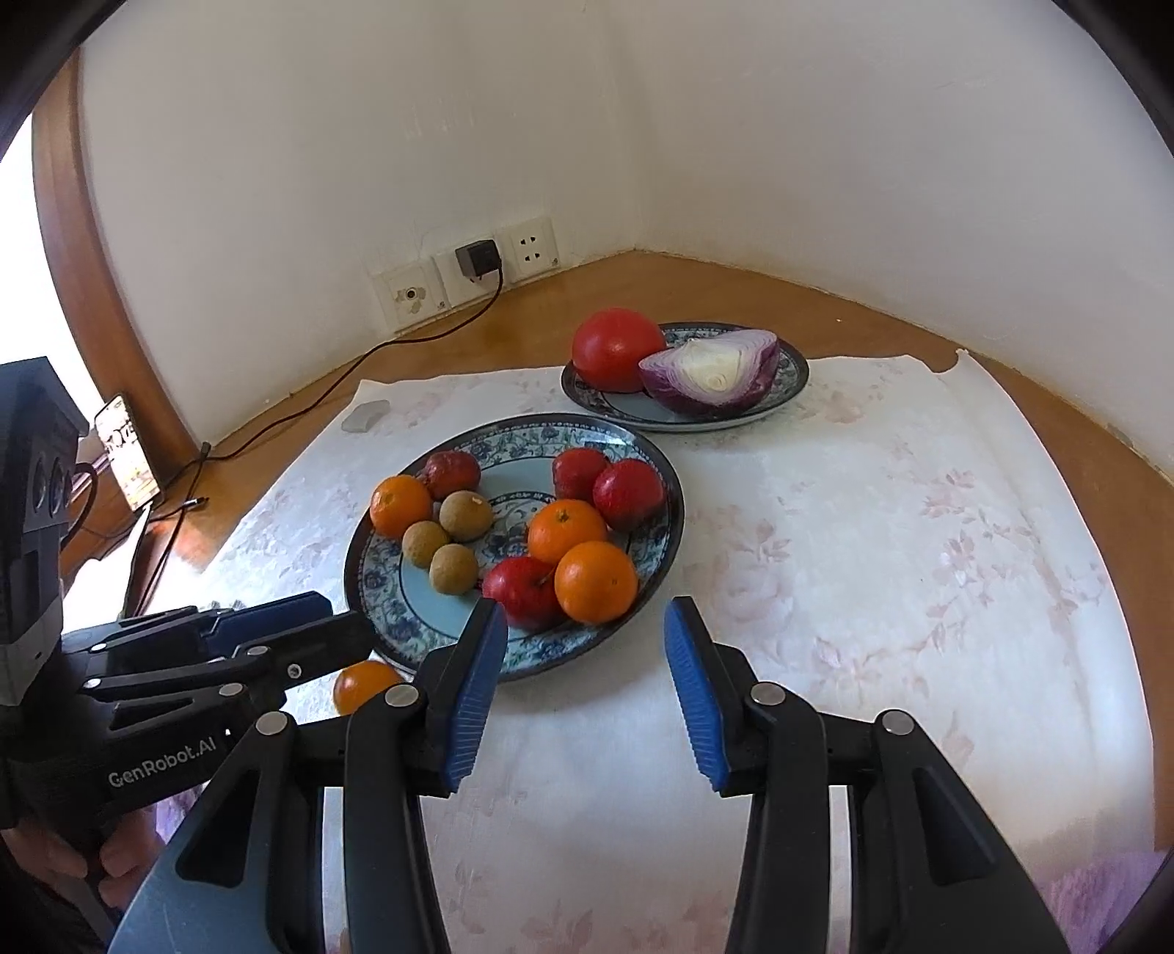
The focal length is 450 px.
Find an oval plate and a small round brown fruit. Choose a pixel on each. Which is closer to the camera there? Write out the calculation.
Oval plate: pixel (417, 621), depth ≈ 19.5 cm
Small round brown fruit: pixel (467, 514), depth ≈ 21.6 cm
Depths: 19.5 < 21.6
Closer to the camera: oval plate
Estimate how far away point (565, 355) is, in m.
0.399
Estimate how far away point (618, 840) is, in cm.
11.8
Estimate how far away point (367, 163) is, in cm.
41.0
